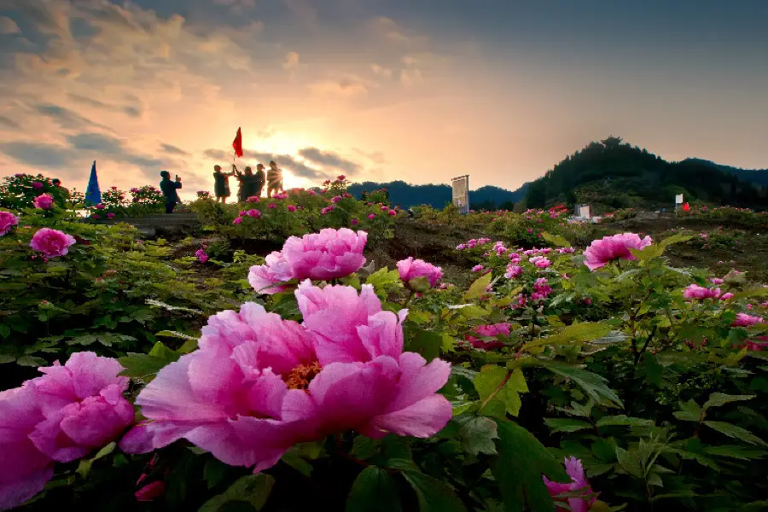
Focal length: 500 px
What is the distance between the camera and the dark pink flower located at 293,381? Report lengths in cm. 30.4
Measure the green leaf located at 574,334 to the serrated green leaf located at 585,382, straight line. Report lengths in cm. 5.8
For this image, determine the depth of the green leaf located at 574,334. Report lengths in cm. 45.2
